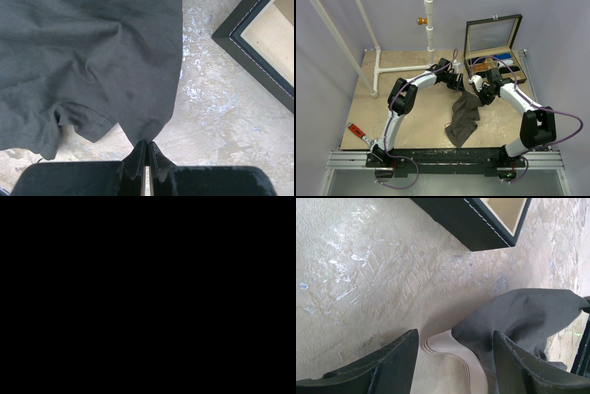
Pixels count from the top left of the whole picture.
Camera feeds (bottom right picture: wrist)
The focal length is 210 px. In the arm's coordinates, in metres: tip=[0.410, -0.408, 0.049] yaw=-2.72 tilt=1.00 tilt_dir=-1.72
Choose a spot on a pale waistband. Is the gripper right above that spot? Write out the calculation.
Pale waistband: at (439, 345)
Where the gripper would land: (450, 332)
Offset right in the picture ≈ 0.001 m
Offset up in the picture ≈ -0.013 m
Picture right, in the arm's axes = (cos(yaw), sin(yaw)) = (cos(-2.72), sin(-2.72)) = (-0.912, -0.409)
Picture up, in the arm's axes = (-sin(yaw), cos(yaw)) = (0.409, -0.912)
Move = offset right × picture right + offset up × picture up = 0.001 × (-0.912, -0.409) + (-0.013) × (0.409, -0.912) = (-0.006, 0.011) m
New position = tip + move = (0.410, -0.408) + (-0.006, 0.011) = (0.404, -0.397) m
Length of the move = √((-0.006)² + 0.011²) = 0.013 m
Lined up (within 0.02 m)? 0.013 < 0.02, so yes
